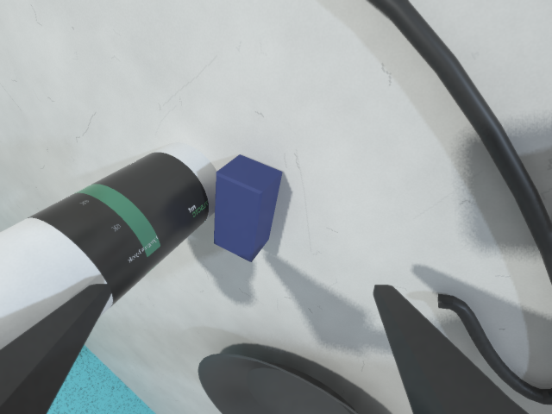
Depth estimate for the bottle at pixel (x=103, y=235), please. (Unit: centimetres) around 12.1 centimetres
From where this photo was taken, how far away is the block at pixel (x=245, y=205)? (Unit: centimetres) around 14.6 centimetres
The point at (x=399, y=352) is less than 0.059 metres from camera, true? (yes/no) no
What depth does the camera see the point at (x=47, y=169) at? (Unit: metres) around 0.268 metres
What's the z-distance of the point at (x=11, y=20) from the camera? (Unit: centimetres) around 18.6 centimetres
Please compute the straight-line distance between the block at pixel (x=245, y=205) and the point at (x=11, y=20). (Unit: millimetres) around 192 millimetres
